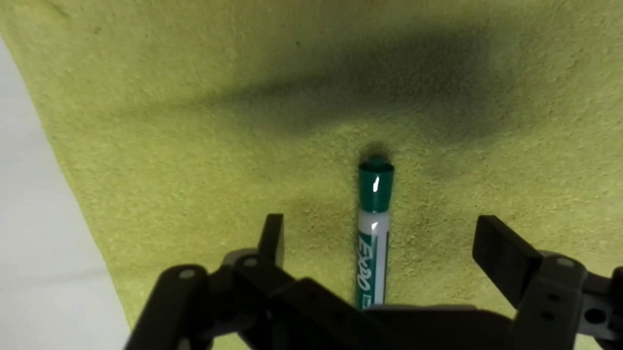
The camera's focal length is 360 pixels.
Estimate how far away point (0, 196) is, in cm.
19.6
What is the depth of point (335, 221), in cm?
20.4
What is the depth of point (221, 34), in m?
0.166
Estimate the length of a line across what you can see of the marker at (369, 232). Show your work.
True span ≈ 1.7 cm
Endpoints: (358, 232), (388, 233)
Span in the image = √((388 − 358)² + (233 − 232)²) = 30 px
